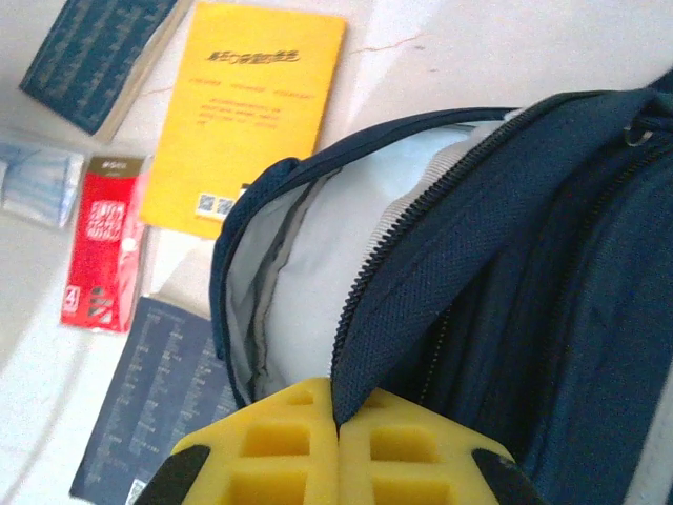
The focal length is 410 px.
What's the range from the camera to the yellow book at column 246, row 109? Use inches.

13.9 in.

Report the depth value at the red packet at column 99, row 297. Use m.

0.377 m.

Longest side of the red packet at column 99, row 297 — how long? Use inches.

6.4 in.

